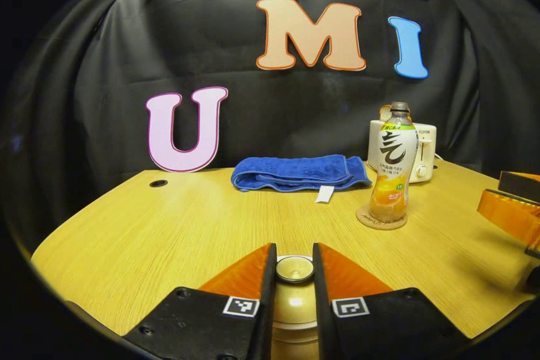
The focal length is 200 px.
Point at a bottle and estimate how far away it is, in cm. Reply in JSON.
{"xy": [397, 133], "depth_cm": 27.4}
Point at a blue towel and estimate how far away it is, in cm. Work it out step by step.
Pixel: (289, 175)
Endpoints: (231, 175), (364, 171)
Size in pixels = √((364 − 231)² + (175 − 171)²) = 133 px
True size ≈ 35.0 cm
Distance = focal length × true size ÷ size in pixels = 200 × 35.0 ÷ 133 = 52.6 cm
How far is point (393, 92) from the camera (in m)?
0.716
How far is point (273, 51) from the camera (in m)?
0.599
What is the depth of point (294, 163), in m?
0.566
